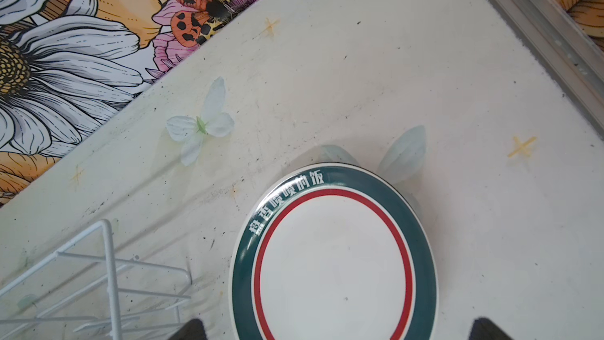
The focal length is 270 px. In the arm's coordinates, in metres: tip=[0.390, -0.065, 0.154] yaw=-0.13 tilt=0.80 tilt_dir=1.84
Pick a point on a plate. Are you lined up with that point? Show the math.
Plate: pixel (333, 278)
Where the gripper would land if lowered vertically: (395, 290)
Offset right in the image ≈ -0.051 m
Offset up in the image ≈ 0.007 m
Image right, in the arm's axes = (cos(yaw), sin(yaw)) = (cos(-0.13), sin(-0.13)) = (0.992, -0.130)
Image up, in the arm's axes = (-sin(yaw), cos(yaw)) = (0.130, 0.992)
Move = offset right × image right + offset up × image up = -0.051 × (0.992, -0.130) + 0.007 × (0.130, 0.992) = (-0.050, 0.014) m
Target = tip + move = (0.390, -0.065) + (-0.050, 0.014) = (0.340, -0.051) m
Distance to move = √((-0.050)² + 0.014²) = 0.052 m
Lined up (within 0.02 m)? 0.052 ≥ 0.02, so no
